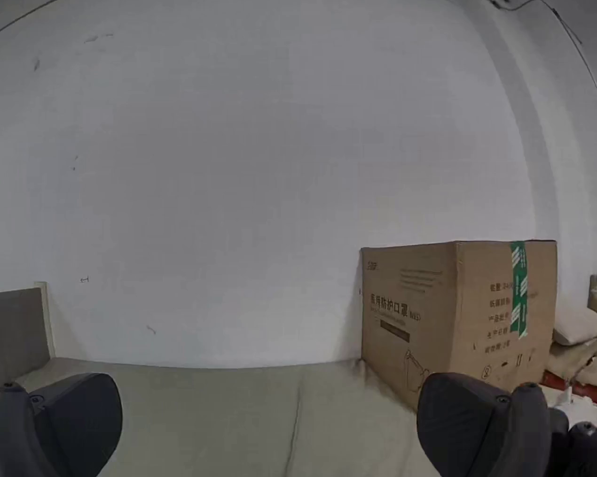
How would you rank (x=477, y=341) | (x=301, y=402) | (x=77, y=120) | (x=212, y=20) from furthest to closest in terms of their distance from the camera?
(x=212, y=20)
(x=77, y=120)
(x=301, y=402)
(x=477, y=341)

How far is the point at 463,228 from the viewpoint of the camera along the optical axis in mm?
1273

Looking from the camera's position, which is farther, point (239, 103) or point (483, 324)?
point (239, 103)

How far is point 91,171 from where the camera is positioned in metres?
0.973

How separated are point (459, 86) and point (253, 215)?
153.5 cm

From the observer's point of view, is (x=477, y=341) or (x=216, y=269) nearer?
(x=477, y=341)

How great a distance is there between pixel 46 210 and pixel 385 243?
5.436ft

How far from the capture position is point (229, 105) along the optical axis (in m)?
1.105

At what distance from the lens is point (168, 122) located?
105.3cm

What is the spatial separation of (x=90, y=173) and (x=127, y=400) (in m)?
1.005

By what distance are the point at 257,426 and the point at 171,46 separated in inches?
67.16

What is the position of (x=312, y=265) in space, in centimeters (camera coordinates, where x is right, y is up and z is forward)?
(5.9, -11.5, 112.1)

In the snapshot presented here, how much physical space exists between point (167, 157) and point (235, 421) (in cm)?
105.8

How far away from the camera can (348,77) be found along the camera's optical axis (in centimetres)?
121.4

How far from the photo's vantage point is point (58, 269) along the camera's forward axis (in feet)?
2.985

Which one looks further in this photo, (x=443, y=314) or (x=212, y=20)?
(x=212, y=20)

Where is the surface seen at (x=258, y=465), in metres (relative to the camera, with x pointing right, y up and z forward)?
(-0.071, -0.495, 0.436)

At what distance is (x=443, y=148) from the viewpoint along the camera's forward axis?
1.281 meters

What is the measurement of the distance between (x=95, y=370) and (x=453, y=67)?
8.512 ft

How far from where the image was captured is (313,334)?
110.1 cm

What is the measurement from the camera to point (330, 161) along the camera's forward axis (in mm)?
1163

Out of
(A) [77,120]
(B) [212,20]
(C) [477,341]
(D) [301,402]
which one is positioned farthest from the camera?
(B) [212,20]

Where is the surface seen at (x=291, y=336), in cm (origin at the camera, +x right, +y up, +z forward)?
(-2.3, -41.6, 108.5)
